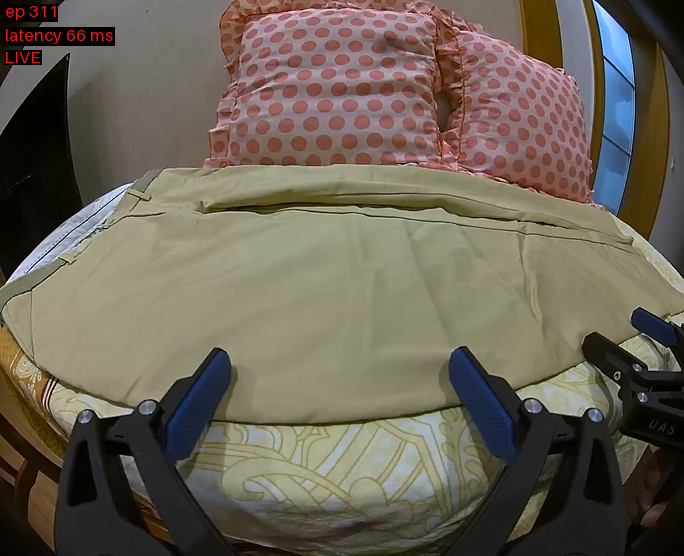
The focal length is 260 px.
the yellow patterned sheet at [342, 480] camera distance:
3 inches
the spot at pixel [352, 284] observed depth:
6 inches
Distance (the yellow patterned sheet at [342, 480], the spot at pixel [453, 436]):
2 inches
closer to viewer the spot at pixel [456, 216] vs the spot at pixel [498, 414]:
The spot at pixel [498, 414]
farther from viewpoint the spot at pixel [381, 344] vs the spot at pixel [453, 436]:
The spot at pixel [381, 344]
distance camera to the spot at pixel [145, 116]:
18 inches
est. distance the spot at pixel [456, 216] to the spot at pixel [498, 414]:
9 inches
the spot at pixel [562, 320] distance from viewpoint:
5 inches
